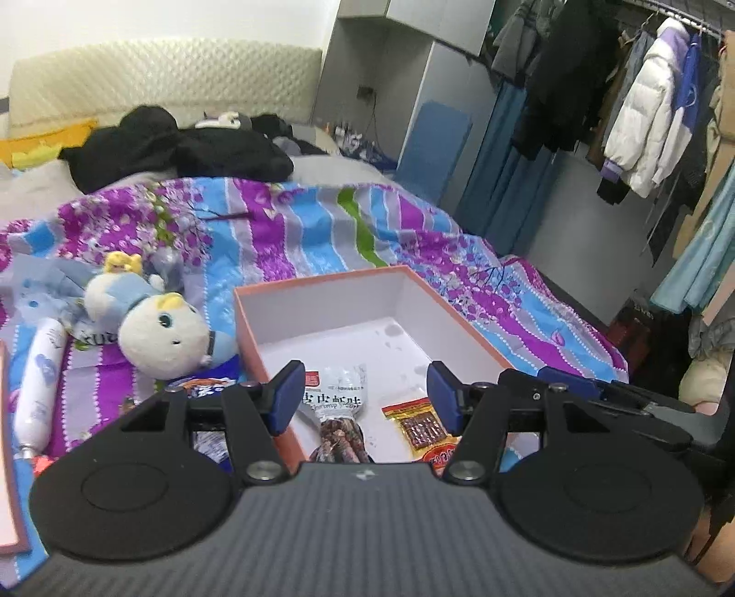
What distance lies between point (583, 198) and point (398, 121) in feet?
4.306

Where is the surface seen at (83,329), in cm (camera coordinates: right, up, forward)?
(-46.1, -6.7, 41.6)

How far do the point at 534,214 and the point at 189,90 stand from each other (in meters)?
2.308

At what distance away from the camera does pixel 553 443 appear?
0.064m

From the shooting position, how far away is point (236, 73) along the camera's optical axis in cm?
149.2

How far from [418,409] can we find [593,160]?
4.509 ft

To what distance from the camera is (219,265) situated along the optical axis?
64.6cm

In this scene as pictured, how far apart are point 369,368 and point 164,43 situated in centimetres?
182.2

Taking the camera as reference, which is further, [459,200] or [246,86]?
[459,200]

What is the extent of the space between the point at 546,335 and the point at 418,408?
426 millimetres

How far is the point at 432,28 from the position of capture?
57.26 inches

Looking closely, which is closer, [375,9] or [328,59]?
[375,9]

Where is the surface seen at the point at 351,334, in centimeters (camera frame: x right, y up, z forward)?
(-2.8, -8.2, 60.9)

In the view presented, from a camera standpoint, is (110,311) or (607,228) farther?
(607,228)

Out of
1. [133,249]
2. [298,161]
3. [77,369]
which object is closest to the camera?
[77,369]

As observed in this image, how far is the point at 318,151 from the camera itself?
1413 millimetres

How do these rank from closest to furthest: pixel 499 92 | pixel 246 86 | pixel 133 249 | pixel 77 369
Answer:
1. pixel 77 369
2. pixel 133 249
3. pixel 246 86
4. pixel 499 92

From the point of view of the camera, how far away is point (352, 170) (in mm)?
1163

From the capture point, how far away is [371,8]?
1.343m

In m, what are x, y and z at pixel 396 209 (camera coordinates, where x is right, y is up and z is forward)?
(0.081, 0.217, 0.928)

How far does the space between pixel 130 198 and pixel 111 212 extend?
0.155 feet

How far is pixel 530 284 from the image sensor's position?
2.781 feet

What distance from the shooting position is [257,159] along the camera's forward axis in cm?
86.7
